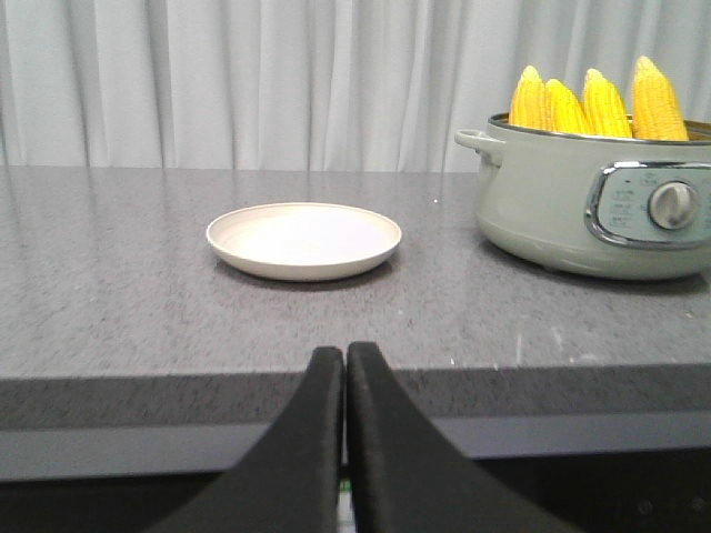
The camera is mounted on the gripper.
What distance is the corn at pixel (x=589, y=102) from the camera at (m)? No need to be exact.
Around 0.63 m
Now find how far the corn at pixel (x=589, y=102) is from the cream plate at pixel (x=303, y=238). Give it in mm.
Around 358 mm
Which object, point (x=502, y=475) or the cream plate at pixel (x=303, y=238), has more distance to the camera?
The cream plate at pixel (x=303, y=238)
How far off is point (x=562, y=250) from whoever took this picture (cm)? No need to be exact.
Around 50 cm
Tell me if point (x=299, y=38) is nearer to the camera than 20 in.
No
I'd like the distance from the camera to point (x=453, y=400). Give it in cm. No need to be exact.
Around 38 cm
